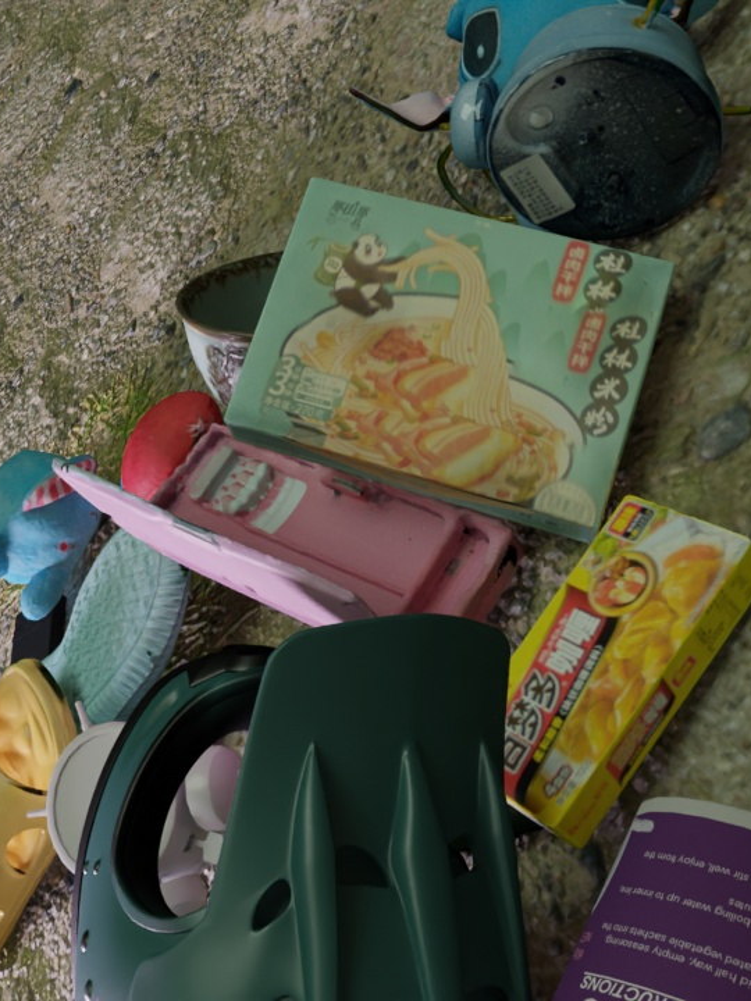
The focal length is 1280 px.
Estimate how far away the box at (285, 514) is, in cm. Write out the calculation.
Edge pixels: (53, 464), (489, 612)
Real size: about 24.7 cm
Size in the image = sqrt((489 - 53)^2 + (612 - 464)^2) = 460 px
Depth = focal length * real size / size in the image = 1280 * 24.7 / 460 = 68.7 cm
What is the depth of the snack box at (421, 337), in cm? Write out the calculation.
Edge pixels: (268, 298), (637, 405)
Real size: about 19.6 cm
Size in the image = sqrt((637 - 268)^2 + (405 - 298)^2) = 384 px
Depth = focal length * real size / size in the image = 1280 * 19.6 / 384 = 65.3 cm
